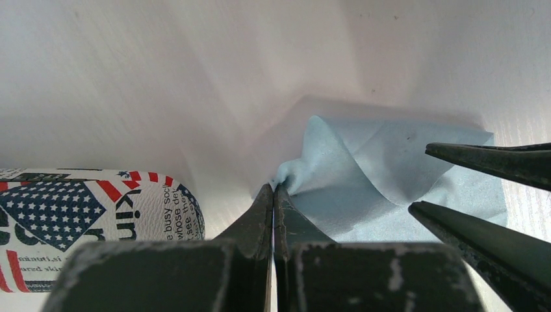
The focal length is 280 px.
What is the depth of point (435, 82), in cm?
13.4
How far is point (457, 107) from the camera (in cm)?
13.9
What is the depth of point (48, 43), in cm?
12.3
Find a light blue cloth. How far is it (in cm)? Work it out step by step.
Location: (364, 171)
Endpoints: (277, 176), (501, 187)
Size in the image = sqrt((501 - 277)^2 + (187 - 176)^2) = 224 px
Actual size ≈ 12.6 cm
Depth = focal length * actual size / size in the image = 280 * 12.6 / 224 = 15.8 cm
